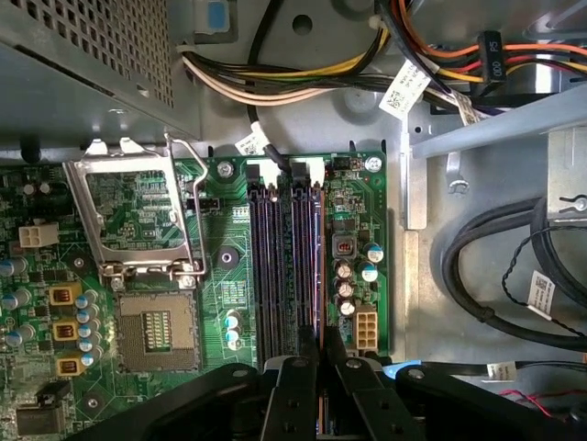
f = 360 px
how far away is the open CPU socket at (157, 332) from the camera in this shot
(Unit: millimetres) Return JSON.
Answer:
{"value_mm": 184}
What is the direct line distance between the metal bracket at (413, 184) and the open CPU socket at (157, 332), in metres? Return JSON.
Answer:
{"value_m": 0.150}
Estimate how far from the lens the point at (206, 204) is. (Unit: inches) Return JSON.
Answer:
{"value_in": 6.7}
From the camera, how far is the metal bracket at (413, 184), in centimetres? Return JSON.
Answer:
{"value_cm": 18.2}
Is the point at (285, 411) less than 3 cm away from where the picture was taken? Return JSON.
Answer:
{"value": false}
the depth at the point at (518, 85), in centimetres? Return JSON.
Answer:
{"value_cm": 17.6}
